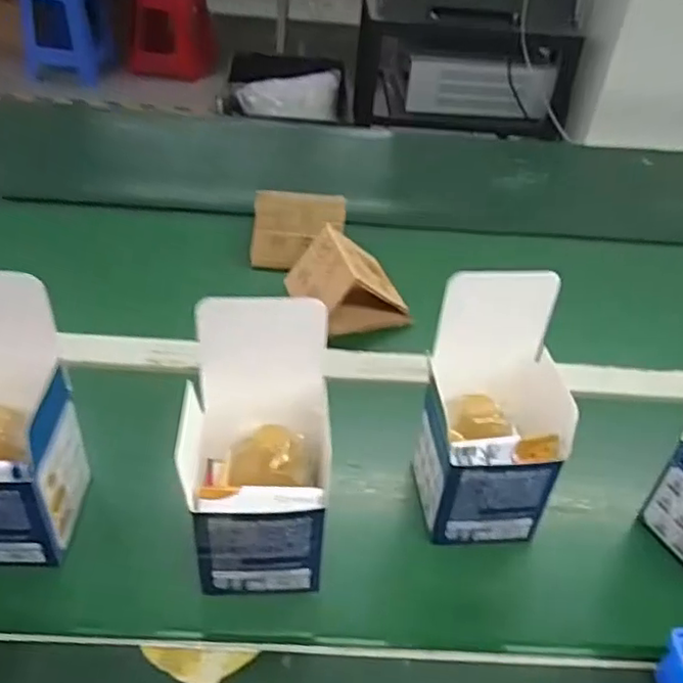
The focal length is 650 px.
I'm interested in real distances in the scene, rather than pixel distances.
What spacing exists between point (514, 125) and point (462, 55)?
0.284 m

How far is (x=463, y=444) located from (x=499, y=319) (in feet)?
0.306

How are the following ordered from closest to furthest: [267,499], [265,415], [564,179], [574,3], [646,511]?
[267,499], [265,415], [646,511], [564,179], [574,3]

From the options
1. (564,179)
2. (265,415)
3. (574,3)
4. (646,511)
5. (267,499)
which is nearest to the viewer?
(267,499)

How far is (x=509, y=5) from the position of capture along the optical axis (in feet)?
6.314

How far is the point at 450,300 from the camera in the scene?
0.443 meters

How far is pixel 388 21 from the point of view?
2.054 meters

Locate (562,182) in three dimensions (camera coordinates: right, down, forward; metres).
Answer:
(0.357, -0.256, 1.040)

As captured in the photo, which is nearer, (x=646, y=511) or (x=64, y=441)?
(x=64, y=441)

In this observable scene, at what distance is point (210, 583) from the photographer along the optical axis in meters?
0.425

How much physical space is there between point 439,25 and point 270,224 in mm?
1581

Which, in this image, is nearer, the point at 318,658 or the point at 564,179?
the point at 318,658

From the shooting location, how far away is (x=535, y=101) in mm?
2083

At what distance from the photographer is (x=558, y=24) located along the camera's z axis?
213.1cm

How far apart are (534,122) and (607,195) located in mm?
1190

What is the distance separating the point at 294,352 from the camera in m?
0.409

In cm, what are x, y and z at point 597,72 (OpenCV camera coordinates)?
(80.1, -84.3, 201.9)

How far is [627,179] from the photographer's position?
1.040 m

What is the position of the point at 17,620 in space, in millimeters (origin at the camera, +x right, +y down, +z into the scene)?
(-264, 227, 526)

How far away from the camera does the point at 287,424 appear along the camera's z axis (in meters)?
0.429

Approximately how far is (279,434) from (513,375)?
0.184m

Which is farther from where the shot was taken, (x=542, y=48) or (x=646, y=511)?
(x=542, y=48)

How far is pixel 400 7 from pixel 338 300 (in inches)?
67.46
